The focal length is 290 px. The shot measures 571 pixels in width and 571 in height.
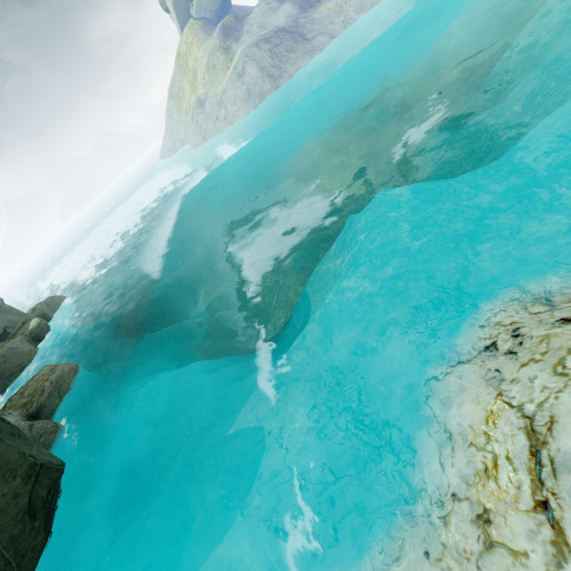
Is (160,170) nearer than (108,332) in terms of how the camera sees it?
No

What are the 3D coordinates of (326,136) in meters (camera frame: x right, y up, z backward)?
(3.55, 12.78, -24.41)

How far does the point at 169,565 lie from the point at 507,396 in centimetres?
538

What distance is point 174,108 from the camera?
53312mm

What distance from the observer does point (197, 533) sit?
462 centimetres

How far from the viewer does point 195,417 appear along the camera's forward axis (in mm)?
7395

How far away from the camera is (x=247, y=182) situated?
2695 centimetres

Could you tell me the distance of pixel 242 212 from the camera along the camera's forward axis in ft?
87.7

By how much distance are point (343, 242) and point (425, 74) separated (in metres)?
19.6

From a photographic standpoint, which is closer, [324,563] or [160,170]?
[324,563]

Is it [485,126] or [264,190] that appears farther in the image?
[264,190]

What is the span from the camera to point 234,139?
3058 cm

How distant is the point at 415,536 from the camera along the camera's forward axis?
9.57 feet

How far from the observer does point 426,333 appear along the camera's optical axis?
14.6 feet

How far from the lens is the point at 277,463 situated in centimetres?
448

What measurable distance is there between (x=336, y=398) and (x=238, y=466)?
233cm

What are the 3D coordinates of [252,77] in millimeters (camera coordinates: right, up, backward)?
(-3397, 21731, -29781)

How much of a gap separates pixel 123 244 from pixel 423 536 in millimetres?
63596

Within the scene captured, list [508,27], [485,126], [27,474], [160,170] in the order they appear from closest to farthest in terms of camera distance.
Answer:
1. [27,474]
2. [485,126]
3. [508,27]
4. [160,170]

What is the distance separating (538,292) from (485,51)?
2295 centimetres

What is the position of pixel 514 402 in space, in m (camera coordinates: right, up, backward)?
(2.30, -1.18, -2.87)

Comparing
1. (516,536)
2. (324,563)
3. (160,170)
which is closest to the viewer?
(516,536)

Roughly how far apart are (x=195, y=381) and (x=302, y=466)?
5.32 metres
